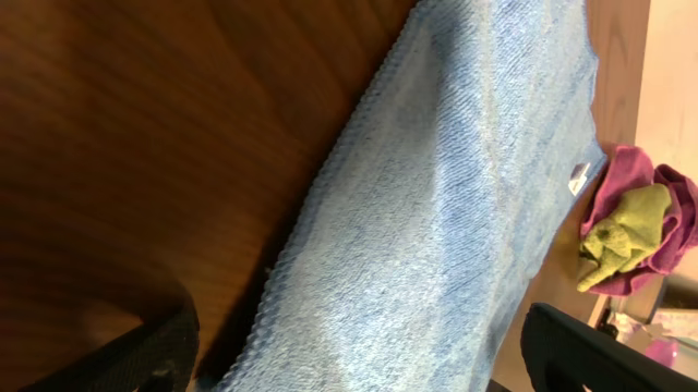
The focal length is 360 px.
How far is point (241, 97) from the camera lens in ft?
0.29

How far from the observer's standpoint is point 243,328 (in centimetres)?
11.2

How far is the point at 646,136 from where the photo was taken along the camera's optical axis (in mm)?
578

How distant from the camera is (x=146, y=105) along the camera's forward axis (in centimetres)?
7.5

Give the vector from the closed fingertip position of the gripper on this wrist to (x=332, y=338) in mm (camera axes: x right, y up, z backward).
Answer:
(-7, -22, -44)

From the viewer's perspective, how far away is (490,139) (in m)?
0.17

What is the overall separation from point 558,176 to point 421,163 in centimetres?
20.8

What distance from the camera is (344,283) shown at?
0.448 feet

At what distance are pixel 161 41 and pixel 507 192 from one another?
188 millimetres

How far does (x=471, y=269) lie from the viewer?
0.20 meters

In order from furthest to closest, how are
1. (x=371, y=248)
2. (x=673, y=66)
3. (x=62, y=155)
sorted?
(x=673, y=66), (x=371, y=248), (x=62, y=155)

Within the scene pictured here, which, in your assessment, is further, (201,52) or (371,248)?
(371,248)

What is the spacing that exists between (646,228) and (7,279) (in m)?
0.55

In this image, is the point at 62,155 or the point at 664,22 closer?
the point at 62,155

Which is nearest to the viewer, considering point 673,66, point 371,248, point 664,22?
point 371,248

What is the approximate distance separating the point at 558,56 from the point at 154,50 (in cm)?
23.8

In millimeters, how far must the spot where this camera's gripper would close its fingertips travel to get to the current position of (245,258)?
35

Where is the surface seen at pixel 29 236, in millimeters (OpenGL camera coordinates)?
(-62, -8, -68)

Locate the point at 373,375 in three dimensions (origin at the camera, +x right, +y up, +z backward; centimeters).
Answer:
(1.0, -8.7, -17.1)

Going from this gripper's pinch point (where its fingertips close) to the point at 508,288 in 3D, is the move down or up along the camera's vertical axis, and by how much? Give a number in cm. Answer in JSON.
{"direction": "down", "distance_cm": 4.1}

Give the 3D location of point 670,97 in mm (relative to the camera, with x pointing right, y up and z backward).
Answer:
(446, 140, -492)

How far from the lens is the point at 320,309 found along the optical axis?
128mm

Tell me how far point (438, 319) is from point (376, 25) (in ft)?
0.54

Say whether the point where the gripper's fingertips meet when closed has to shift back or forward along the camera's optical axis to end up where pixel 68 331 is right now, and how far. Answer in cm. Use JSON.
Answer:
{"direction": "back", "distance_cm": 1.8}

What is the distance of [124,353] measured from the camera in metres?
0.07

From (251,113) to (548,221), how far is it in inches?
11.76
